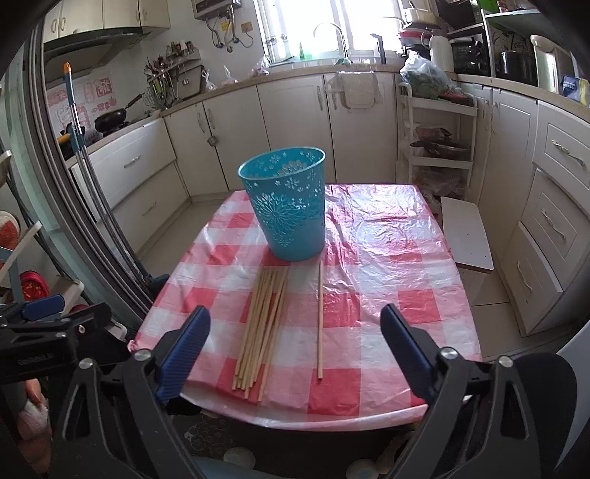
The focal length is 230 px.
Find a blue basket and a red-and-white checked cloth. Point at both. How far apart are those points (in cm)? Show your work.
Blue basket: pixel (283, 182), depth ~ 27.6 cm
Red-and-white checked cloth: pixel (386, 251), depth ~ 35.9 cm
Offset across the image ~ 18.9 cm
Depth offset = 35.9 - 27.6 = 8.3 cm
Total distance = sqrt(offset across the image**2 + depth offset**2) = sqrt(18.9**2 + 8.3**2) = 20.6 cm
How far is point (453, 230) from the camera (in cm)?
59.3
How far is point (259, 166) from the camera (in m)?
0.364
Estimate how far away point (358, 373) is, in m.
0.216
